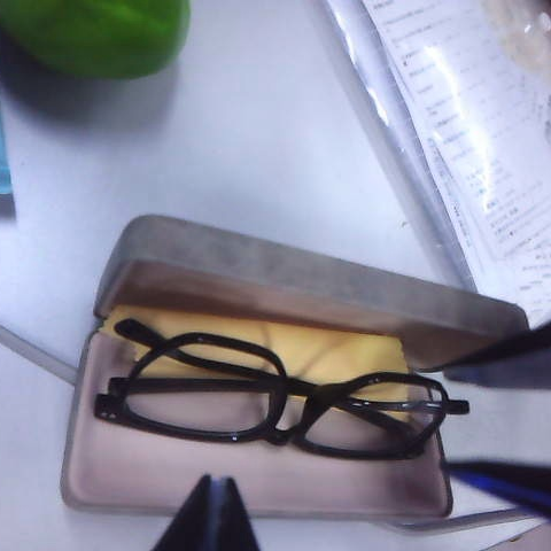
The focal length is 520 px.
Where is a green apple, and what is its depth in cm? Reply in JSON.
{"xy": [111, 39], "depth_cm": 17.2}
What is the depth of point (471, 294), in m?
0.181
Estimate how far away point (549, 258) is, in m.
0.307
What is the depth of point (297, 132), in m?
0.259
